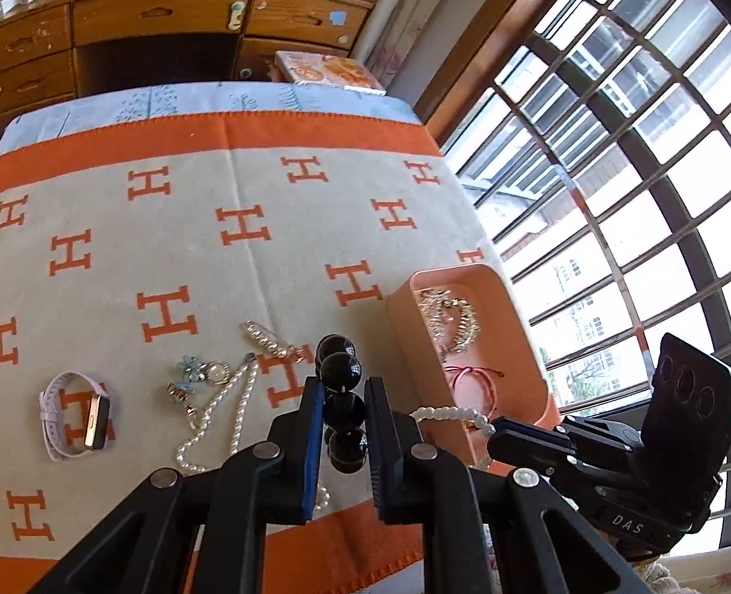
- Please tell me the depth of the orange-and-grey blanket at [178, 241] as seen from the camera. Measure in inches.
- approx. 10.3 inches
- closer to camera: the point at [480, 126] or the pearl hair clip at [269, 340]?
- the pearl hair clip at [269, 340]
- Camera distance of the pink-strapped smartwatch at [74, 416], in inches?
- approx. 6.6 inches
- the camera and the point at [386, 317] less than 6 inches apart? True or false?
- false
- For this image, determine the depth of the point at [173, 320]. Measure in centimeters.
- approx. 23.3 centimeters
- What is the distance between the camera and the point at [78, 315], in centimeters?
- approx. 19.7 centimeters
